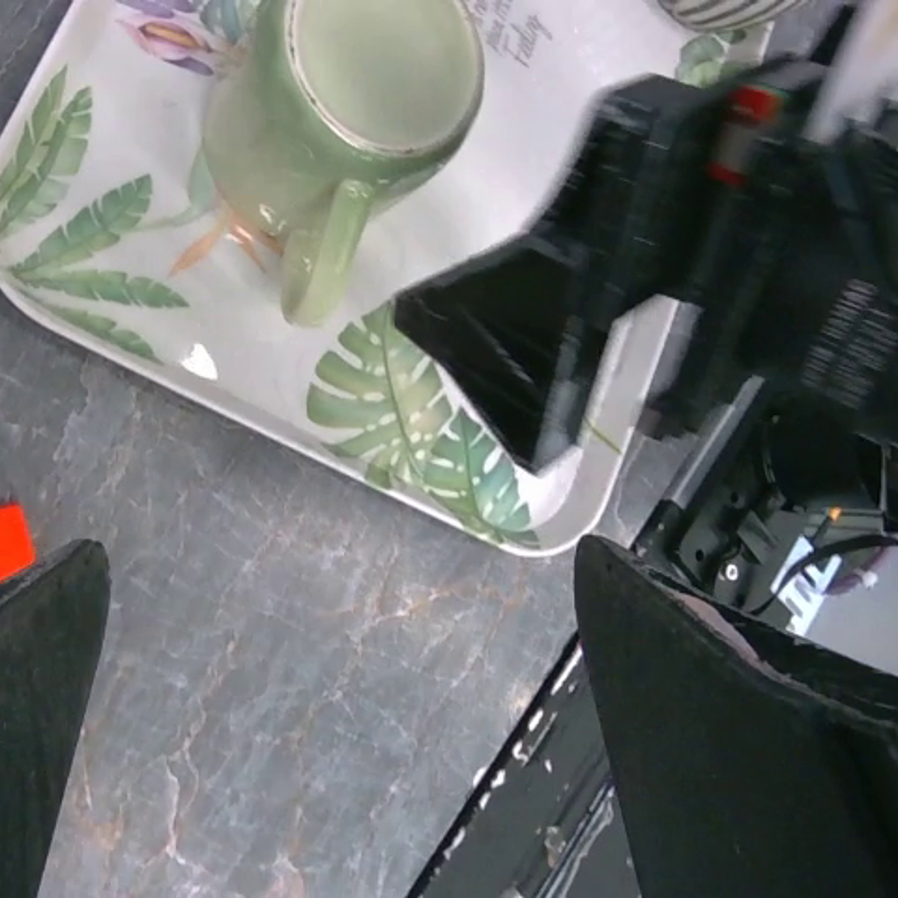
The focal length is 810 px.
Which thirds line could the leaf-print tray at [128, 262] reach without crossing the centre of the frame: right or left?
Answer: Left.
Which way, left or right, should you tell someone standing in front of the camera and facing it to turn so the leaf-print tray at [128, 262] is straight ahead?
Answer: Right.
